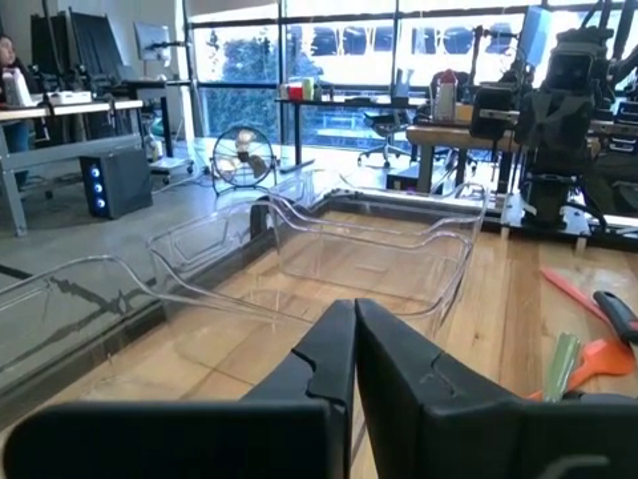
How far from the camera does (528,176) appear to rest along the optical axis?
2.161 feet

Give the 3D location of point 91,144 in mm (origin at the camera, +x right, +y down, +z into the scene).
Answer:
(-1708, -712, 3200)

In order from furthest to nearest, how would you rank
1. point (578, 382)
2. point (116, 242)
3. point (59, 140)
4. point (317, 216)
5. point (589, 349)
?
point (59, 140) > point (116, 242) > point (317, 216) > point (589, 349) > point (578, 382)

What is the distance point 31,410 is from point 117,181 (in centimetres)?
326.1

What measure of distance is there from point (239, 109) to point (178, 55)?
2.799 ft

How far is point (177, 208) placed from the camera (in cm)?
351.3

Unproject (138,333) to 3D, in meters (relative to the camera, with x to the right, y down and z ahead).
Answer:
(-0.176, 0.092, 0.417)

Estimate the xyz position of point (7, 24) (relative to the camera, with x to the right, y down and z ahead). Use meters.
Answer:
(-2.647, -1.824, 3.613)

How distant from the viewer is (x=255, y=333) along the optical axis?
1.403 feet

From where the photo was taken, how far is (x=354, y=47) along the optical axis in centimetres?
424.8

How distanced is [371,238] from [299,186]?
6.79 inches

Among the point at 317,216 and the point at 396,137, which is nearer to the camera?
the point at 317,216

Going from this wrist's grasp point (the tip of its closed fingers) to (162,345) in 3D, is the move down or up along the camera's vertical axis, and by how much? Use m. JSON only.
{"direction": "down", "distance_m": 0.080}

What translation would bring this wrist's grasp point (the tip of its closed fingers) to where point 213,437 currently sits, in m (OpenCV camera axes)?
(-0.018, -0.004, -0.075)

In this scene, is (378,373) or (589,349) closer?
(378,373)

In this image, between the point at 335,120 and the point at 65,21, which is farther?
the point at 335,120

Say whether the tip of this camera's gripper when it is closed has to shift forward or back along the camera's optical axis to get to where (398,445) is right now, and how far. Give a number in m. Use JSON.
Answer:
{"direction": "back", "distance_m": 0.040}

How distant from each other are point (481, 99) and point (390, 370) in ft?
1.796

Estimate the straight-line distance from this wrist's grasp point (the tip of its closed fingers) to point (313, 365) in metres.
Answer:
0.041

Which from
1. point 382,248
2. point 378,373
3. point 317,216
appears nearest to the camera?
point 378,373

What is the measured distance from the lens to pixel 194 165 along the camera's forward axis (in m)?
4.415

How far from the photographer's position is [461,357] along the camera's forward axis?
394 millimetres

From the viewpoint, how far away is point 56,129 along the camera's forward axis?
3338 mm

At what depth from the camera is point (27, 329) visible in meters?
0.336

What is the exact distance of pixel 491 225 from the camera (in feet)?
2.303

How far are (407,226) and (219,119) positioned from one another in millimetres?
4747

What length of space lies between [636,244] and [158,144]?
4.373 m
